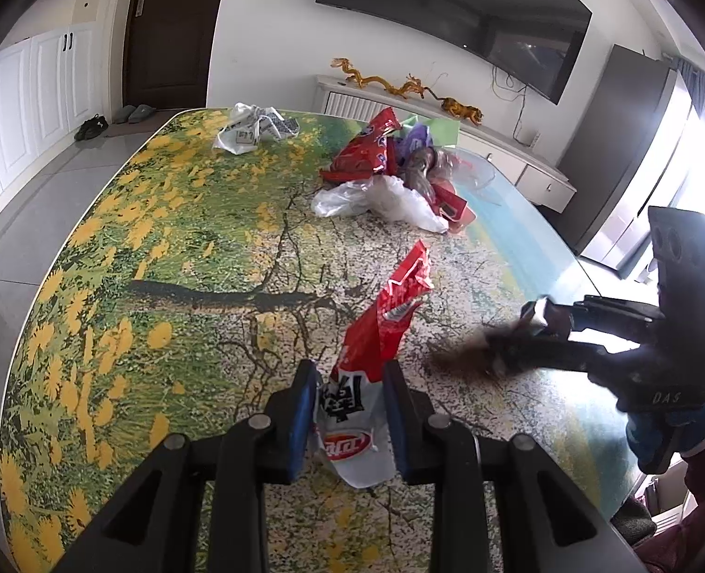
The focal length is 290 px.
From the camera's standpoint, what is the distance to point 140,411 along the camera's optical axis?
9.4 cm

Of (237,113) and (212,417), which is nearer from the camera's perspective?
(212,417)

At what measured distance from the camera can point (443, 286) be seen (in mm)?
199

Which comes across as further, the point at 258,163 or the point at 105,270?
the point at 258,163

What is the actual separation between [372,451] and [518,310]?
0.557 ft

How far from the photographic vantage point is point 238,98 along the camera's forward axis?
1209 mm

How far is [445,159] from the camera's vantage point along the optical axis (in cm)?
24.0

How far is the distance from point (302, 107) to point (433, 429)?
161.1cm

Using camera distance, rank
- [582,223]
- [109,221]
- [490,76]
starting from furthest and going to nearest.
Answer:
1. [582,223]
2. [490,76]
3. [109,221]

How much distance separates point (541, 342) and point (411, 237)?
5.24 inches

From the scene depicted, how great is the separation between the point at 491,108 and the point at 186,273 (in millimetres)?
1885

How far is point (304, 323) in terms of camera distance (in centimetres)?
15.1

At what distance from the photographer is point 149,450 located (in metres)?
0.085

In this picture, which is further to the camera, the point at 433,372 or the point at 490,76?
the point at 490,76

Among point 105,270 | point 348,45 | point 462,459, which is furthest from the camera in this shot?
point 348,45

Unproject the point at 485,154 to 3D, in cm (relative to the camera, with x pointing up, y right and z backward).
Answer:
(72.6, 72.7, -132.9)

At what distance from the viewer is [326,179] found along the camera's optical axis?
0.252 m

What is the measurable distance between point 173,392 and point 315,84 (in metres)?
1.560

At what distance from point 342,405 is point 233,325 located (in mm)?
72

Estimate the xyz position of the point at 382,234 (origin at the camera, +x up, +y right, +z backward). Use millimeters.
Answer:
(40, 23, -221)

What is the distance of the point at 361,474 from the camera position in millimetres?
98

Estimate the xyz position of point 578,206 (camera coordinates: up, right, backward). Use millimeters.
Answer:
(583, 1616, -1521)

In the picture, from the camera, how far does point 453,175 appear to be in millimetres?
247
